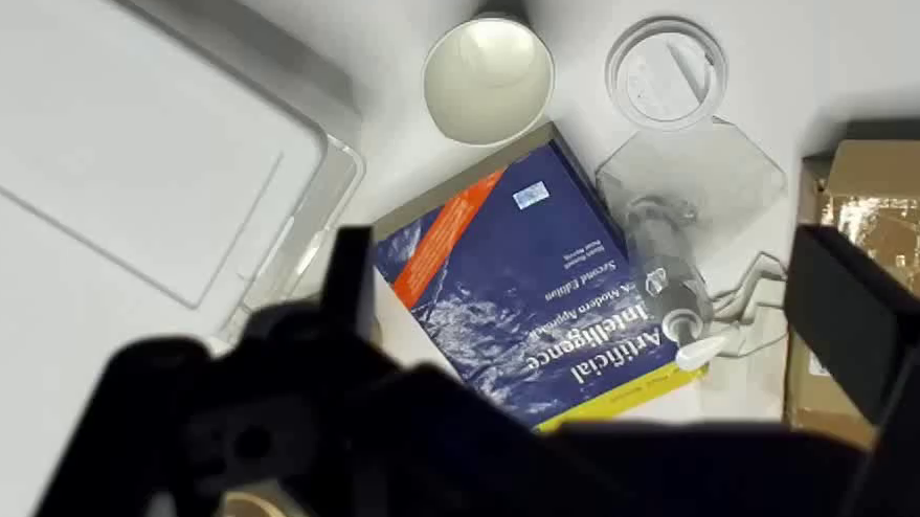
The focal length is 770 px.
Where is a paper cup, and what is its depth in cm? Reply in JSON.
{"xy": [491, 61], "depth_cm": 54.1}
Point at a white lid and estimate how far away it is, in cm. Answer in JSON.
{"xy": [667, 61], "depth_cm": 58.8}
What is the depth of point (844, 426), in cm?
59.5
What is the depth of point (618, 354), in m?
0.61
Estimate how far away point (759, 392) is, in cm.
64.8
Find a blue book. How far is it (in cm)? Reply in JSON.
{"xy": [505, 267], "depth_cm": 60.2}
